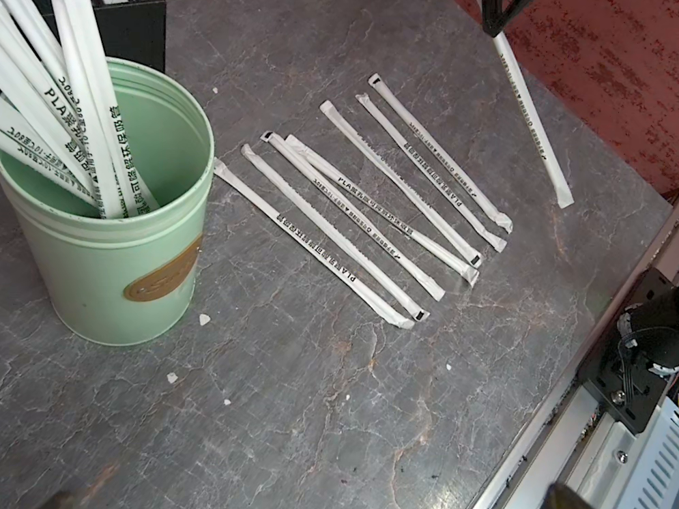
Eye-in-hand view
Q1. Estimate the extra distance from the camera to the spot at pixel [537, 203] compared with the spot at pixel [97, 248]. Roughly is fine.
A1. Approx. 35 centimetres

Q2. How far back from the lens is the spot at pixel [280, 399]? Roughly is fine.
A2. Approx. 35 centimetres

Q3. Could you estimate how far the spot at pixel [228, 220] is from the camera? Roughly is fine.
A3. Approx. 41 centimetres

Q4. How far from the camera would you say the spot at pixel [359, 370] is? Roughly is fine.
A4. Approx. 39 centimetres

Q5. What's the depth to the spot at pixel [267, 419]? Roughly is fine.
A5. Approx. 34 centimetres

Q6. Please report the distance between the lens and the spot at pixel [69, 222]. Roughly is fine.
A6. Approx. 20 centimetres

